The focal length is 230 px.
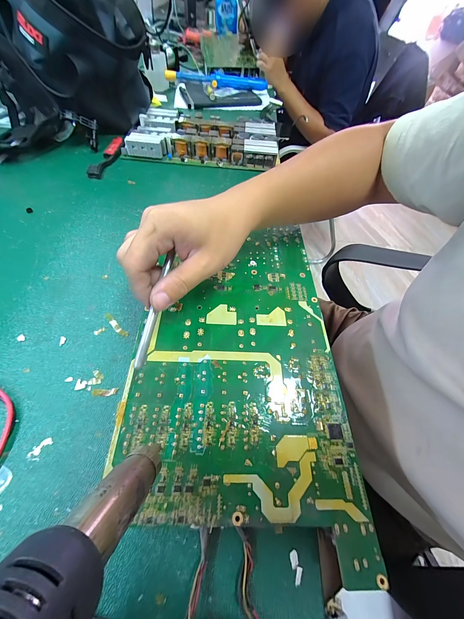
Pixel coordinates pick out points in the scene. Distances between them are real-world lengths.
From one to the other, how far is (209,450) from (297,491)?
72 millimetres

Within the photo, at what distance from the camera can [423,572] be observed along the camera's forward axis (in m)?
0.285

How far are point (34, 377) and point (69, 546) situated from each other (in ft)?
0.710

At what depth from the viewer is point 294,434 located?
0.197m

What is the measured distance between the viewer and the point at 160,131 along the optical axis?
0.498 metres

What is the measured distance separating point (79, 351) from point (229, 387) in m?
0.175

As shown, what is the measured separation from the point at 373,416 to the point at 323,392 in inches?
4.98

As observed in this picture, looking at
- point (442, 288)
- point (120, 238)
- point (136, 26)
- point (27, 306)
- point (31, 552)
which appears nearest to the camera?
point (31, 552)

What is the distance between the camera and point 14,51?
42.1 cm

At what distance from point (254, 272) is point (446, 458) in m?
0.256

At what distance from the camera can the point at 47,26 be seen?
1.262 feet

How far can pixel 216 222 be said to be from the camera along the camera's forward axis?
0.193 metres

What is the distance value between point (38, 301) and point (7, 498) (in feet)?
0.658

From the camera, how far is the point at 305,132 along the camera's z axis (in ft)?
2.926

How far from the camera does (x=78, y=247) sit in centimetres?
34.6

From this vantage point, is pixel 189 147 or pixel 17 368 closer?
pixel 17 368

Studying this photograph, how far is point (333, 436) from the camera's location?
7.78 inches

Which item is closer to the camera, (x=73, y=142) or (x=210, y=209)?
(x=210, y=209)

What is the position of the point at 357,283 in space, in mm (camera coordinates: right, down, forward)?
(758, -153, 1415)

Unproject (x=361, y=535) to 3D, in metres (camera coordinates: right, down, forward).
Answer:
(0.091, 0.158, 0.164)

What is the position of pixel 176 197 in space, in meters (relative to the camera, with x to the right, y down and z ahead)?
(-0.104, -0.209, 0.440)

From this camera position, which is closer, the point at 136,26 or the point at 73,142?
the point at 136,26

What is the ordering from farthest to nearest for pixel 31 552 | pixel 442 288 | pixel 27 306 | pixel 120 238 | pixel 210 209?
pixel 120 238
pixel 27 306
pixel 442 288
pixel 210 209
pixel 31 552
